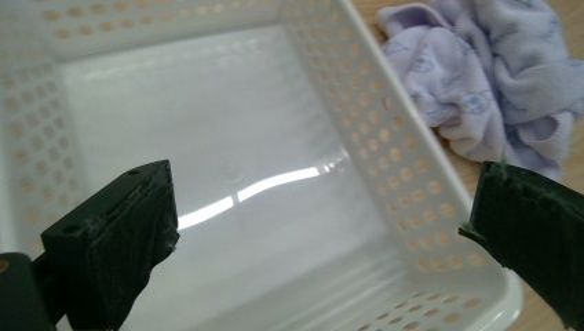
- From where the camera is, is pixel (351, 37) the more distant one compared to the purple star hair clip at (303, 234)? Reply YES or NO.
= not visible
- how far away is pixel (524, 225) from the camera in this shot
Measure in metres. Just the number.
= 0.072
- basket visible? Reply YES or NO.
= YES
